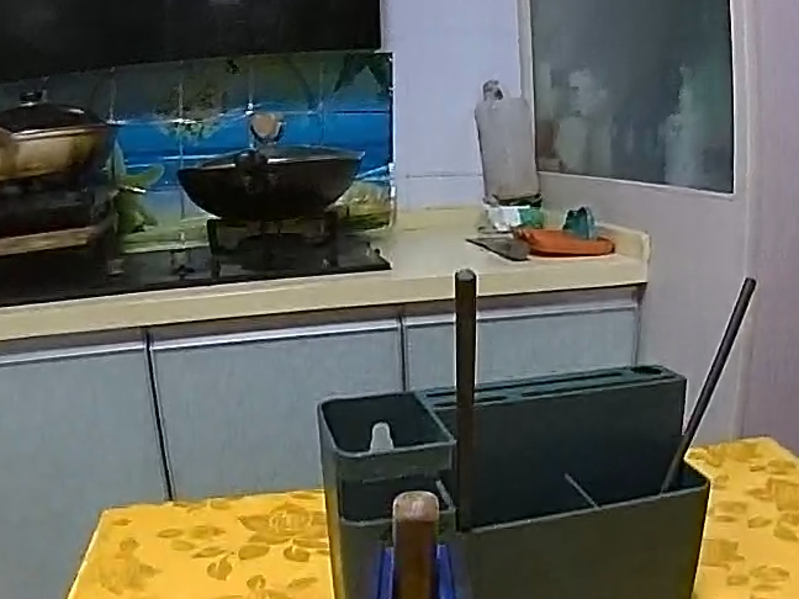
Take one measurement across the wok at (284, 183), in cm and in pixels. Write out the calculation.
Physical size ≈ 28.4 cm
Edge pixels: (183, 190), (353, 179)
Size in the image = √((353 − 183)² + (190 − 179)²) = 170 px
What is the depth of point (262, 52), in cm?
133.0
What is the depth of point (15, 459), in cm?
103.2
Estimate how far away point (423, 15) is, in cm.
148.5
